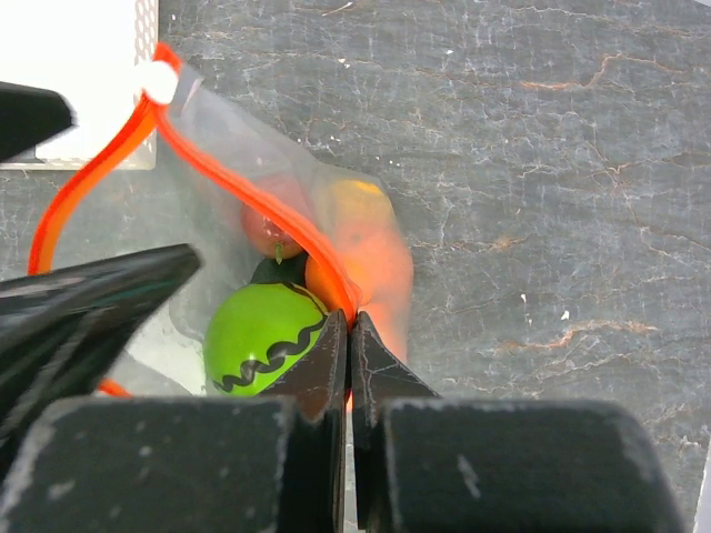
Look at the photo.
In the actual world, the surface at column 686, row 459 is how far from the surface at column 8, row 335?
56.0 cm
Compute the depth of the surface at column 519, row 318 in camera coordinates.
42.2 cm
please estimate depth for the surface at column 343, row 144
41.4 cm
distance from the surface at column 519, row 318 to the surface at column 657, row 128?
25.9 cm
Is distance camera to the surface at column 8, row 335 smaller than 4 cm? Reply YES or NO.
NO
